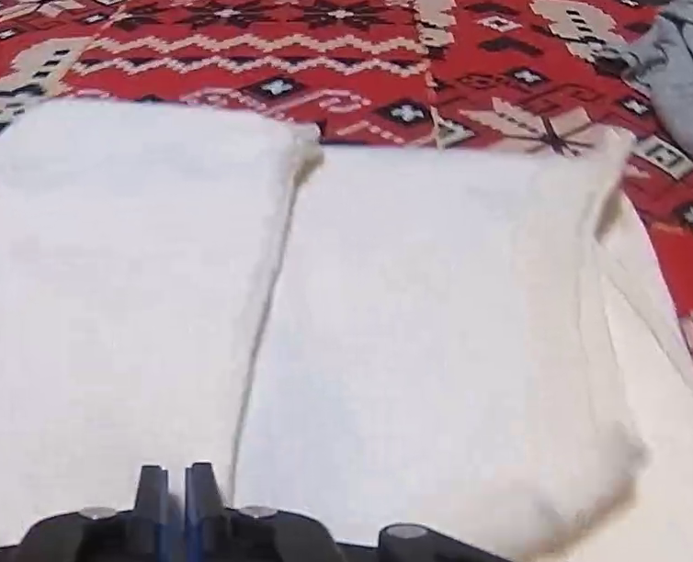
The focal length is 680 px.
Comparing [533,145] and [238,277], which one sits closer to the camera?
[238,277]

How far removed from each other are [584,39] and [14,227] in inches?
15.51

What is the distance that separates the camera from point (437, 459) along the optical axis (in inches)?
6.99

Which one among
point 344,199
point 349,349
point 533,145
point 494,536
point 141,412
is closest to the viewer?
point 494,536

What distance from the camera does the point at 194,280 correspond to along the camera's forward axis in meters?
0.214

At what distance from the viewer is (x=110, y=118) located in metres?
0.271

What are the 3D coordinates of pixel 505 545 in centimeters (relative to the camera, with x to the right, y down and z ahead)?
(4.2, 6.4, 15.8)

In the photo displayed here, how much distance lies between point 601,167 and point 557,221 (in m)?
0.041

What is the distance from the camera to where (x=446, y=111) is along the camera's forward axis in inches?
13.85

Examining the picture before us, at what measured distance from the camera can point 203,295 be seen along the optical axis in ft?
0.691

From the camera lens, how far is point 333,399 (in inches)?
7.58

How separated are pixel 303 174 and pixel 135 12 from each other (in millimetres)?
292

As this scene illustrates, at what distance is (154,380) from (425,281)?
0.307ft

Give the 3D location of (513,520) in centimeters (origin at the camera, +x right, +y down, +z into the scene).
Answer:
(4.4, 5.8, 16.0)

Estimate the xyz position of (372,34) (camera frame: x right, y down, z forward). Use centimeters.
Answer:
(2.3, -16.0, 42.9)

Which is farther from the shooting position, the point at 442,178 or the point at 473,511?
the point at 442,178

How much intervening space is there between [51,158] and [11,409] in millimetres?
118

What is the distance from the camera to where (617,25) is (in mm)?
471

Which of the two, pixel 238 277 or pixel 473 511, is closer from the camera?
pixel 473 511

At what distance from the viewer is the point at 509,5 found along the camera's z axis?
1.583 feet

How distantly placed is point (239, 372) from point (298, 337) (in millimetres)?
23

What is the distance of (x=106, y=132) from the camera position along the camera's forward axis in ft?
0.865

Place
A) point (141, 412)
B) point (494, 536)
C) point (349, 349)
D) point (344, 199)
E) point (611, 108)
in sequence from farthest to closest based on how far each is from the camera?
point (611, 108) → point (344, 199) → point (349, 349) → point (141, 412) → point (494, 536)
